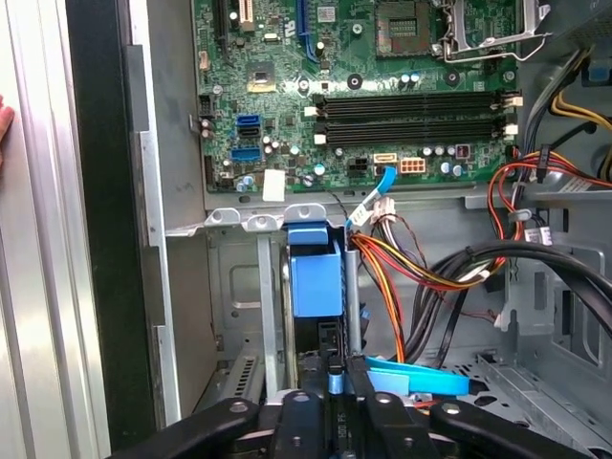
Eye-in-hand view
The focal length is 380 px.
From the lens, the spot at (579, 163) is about 0.31 meters away.
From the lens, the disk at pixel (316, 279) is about 0.16 meters away.
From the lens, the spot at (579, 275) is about 0.22 meters away.
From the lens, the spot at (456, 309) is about 0.32 meters away.
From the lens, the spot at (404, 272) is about 0.25 meters away.
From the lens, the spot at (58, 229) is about 0.32 meters away.
